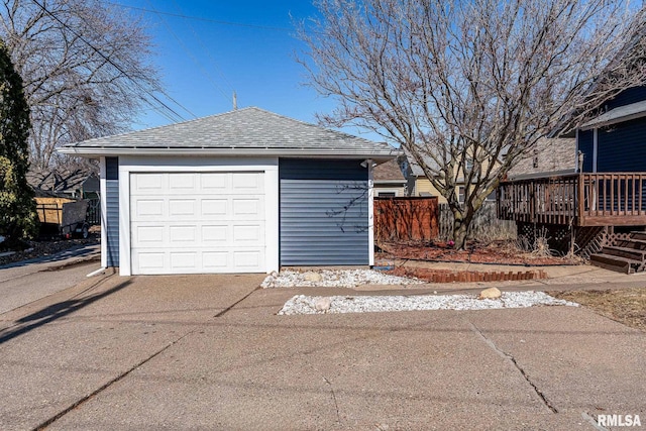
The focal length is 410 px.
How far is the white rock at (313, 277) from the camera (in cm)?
774.6
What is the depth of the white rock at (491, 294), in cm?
605.1
